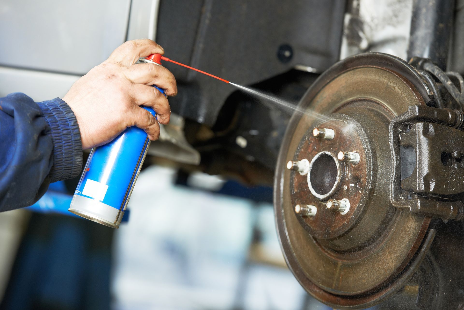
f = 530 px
What is the depth value of the red extension straw (cm)? Roughly is fine. Number only.
68

Could you tell me how far apart the ribbed knit cuff at 63,139 and the metal can bottom rim at 93,218 really are (cm)? Roughly is fine. Number only.
10

distance from camera to the ribbed knit cuff (cm)? Roughly is fine. Number only.
60

To grasp the aerosol spray can at 112,172, what opening width is needed (cm)? Roughly is fine. Number only.
6

How much does the aerosol spray can at 112,172 measure along its longest side (cm)? Roughly is fine. Number only.
21

Okay, and how long is the ribbed knit cuff (cm)? Roughly is fine. Number only.
9

